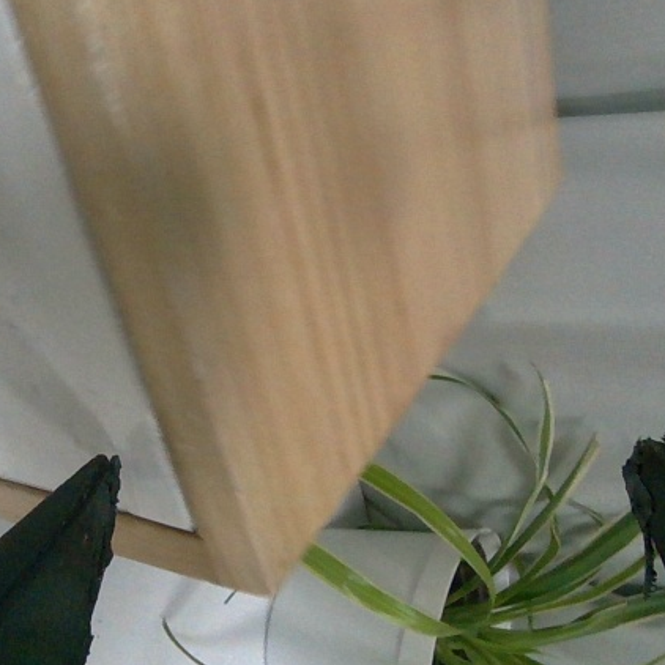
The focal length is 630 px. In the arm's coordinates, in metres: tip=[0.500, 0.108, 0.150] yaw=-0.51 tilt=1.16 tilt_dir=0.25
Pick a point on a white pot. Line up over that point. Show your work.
White pot: at (338, 637)
Spot straight below the gripper: (299, 459)
Gap right in the picture ≈ 0.289 m
Gap up in the picture ≈ -0.129 m
Picture right, in the arm's axes = (cos(yaw), sin(yaw)) = (cos(-0.51), sin(-0.51)) = (0.873, -0.488)
Picture up, in the arm's axes = (-sin(yaw), cos(yaw)) = (0.488, 0.873)
Move = gap right × picture right + gap up × picture up = 0.289 × (0.873, -0.488) + (-0.129) × (0.488, 0.873) = (0.189, -0.254) m
New position = tip + move = (0.500, 0.108) + (0.189, -0.254) = (0.689, -0.146) m
Distance to move = √(0.189² + (-0.254)²) = 0.317 m
Lined up to begin with (within 0.02 m)? 0.317 ≥ 0.02, so no
